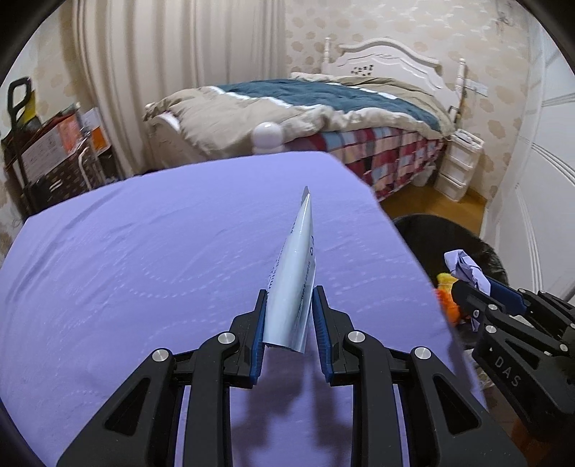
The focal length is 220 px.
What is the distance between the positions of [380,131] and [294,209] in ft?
2.123

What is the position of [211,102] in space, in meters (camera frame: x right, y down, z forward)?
(-0.283, -0.499, 0.642)

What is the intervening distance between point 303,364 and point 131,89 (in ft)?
6.651

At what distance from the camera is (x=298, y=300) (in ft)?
0.321

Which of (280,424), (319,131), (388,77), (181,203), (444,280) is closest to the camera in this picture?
(280,424)

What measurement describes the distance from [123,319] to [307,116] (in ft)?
1.619

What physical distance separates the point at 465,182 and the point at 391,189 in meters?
1.012

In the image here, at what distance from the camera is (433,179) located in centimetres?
156.9

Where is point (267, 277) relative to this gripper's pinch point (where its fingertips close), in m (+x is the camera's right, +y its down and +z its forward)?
(-0.019, -0.005, 0.049)

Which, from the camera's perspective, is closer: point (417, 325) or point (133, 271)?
point (417, 325)

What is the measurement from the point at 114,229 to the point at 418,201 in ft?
5.514

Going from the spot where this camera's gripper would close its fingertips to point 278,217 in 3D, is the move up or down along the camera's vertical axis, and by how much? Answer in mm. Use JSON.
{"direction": "up", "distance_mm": 61}

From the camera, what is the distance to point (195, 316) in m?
0.152

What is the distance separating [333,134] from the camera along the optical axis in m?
0.529

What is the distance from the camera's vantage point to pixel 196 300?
0.531ft

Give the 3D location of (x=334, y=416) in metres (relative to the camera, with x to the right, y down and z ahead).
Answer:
(0.027, 0.107, 0.101)

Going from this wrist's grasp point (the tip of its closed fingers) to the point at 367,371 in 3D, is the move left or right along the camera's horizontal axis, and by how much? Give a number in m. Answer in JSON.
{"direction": "right", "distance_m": 0.025}

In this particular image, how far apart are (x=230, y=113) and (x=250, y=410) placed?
598 mm

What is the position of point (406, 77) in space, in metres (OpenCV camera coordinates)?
(1.078, -1.517, 1.393)

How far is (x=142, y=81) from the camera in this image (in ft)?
3.565

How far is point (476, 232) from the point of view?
3.886 ft

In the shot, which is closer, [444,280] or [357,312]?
[357,312]

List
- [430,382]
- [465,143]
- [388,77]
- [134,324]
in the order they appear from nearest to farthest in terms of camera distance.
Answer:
[430,382] → [134,324] → [465,143] → [388,77]

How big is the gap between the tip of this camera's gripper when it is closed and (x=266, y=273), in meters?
0.056

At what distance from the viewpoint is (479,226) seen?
4.051 feet

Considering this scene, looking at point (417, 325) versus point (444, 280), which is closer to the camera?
point (417, 325)

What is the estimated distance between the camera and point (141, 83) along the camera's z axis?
1.088 meters
